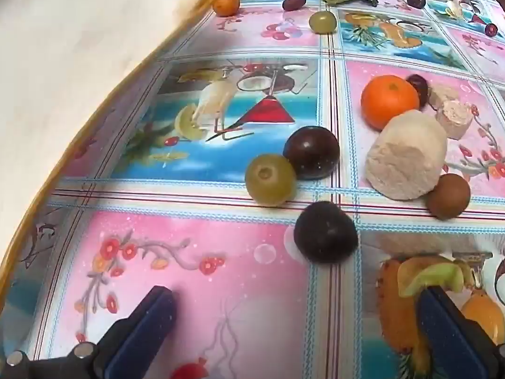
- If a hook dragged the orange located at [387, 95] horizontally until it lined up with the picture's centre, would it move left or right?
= left
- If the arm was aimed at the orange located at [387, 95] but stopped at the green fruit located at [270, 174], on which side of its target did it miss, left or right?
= left
